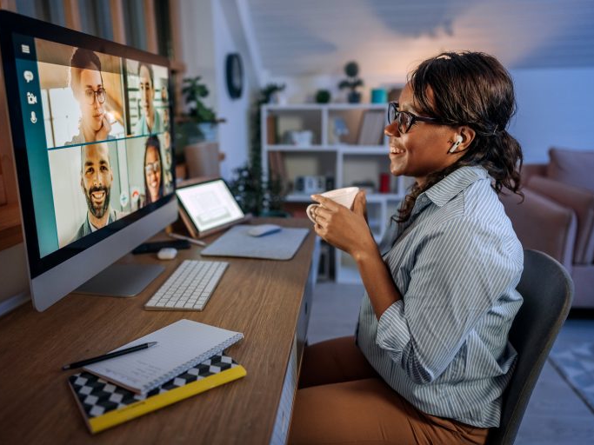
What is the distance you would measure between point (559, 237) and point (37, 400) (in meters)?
2.40

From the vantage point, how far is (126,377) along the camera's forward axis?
68 centimetres

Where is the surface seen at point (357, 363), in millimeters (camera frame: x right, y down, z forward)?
(160, 371, 1179)

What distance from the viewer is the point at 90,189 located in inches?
36.4

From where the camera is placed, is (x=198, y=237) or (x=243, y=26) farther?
(x=243, y=26)

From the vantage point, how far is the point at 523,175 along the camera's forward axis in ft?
10.7

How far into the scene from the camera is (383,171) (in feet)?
11.7

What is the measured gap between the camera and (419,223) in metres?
0.93

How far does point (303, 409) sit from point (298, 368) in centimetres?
10

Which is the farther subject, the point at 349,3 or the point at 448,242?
the point at 349,3

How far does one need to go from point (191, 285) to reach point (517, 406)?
0.73 meters

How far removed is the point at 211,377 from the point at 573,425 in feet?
5.33

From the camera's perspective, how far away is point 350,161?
3.58m

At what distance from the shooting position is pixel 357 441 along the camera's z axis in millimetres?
868

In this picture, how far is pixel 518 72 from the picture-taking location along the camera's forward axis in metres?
3.44

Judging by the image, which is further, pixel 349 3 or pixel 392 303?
pixel 349 3

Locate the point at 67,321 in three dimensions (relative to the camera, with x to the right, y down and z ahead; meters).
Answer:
(-0.46, 0.20, 0.90)

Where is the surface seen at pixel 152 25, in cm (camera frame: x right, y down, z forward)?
(-71, -97, 220)

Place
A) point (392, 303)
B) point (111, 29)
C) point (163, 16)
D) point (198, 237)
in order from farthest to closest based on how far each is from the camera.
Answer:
point (163, 16), point (111, 29), point (198, 237), point (392, 303)

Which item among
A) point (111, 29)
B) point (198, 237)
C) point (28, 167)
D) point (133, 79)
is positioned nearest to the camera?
point (28, 167)

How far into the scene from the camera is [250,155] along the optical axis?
352 centimetres

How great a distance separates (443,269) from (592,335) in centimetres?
209

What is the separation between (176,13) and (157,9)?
0.11 meters
